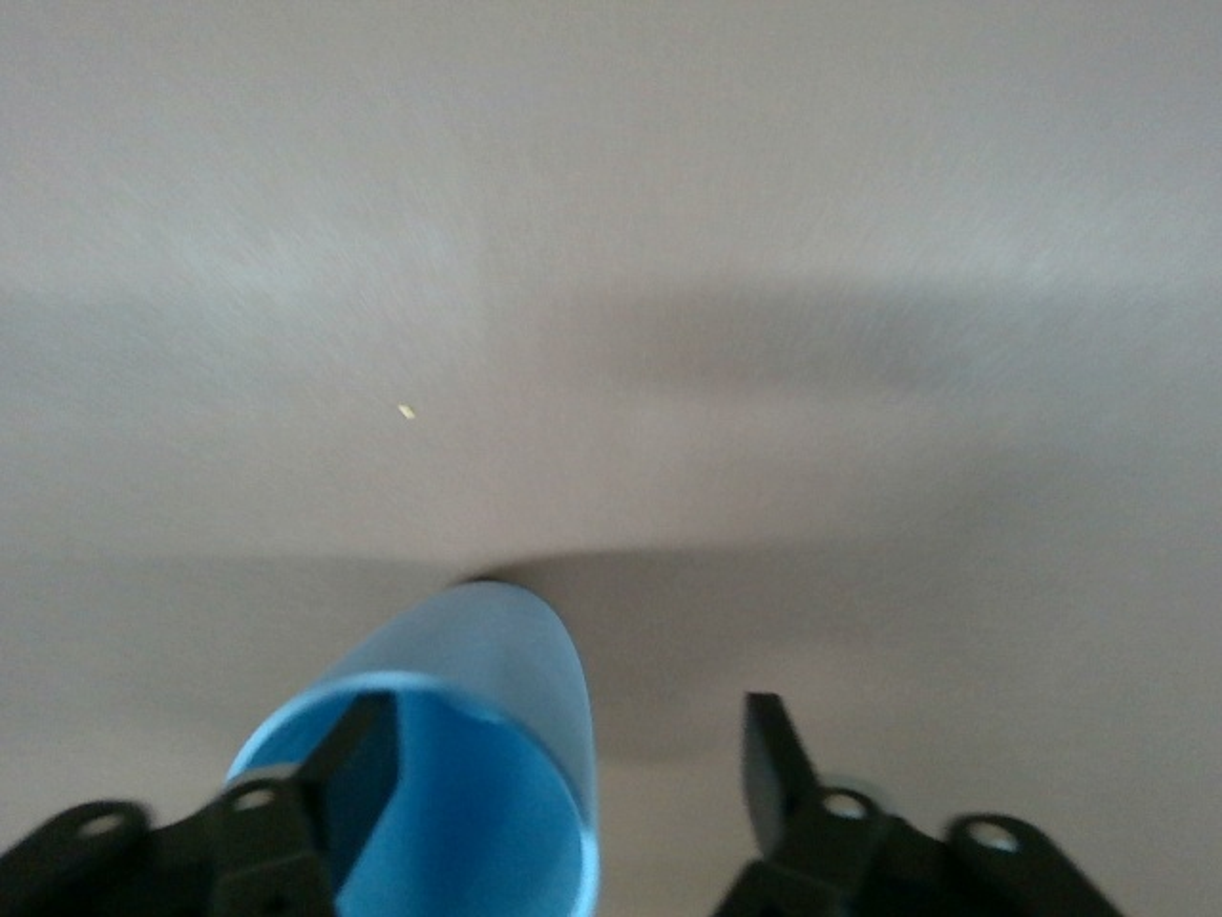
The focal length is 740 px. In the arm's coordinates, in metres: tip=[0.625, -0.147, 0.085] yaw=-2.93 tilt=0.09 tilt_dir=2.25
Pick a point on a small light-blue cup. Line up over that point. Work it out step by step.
Small light-blue cup: at (480, 660)
Going straight down, the gripper lands at: (570, 746)
Error right in the image ≈ -0.021 m
Error up in the image ≈ 0.015 m
Image right, in the arm's axes = (cos(yaw), sin(yaw)) = (cos(-2.93), sin(-2.93)) = (-0.978, -0.210)
Image up, in the arm's axes = (-sin(yaw), cos(yaw)) = (0.210, -0.978)
Move = error right * image right + error up * image up = -0.021 * (-0.978, -0.210) + 0.015 * (0.210, -0.978) = (0.024, -0.010) m
New position = tip + move = (0.625, -0.147) + (0.024, -0.010) = (0.649, -0.157) m
Length of the move = sqrt(0.024^2 + (-0.010)^2) = 0.026 m
Lined up before moving (within 0.02 m)? 0.026 >= 0.02, so no
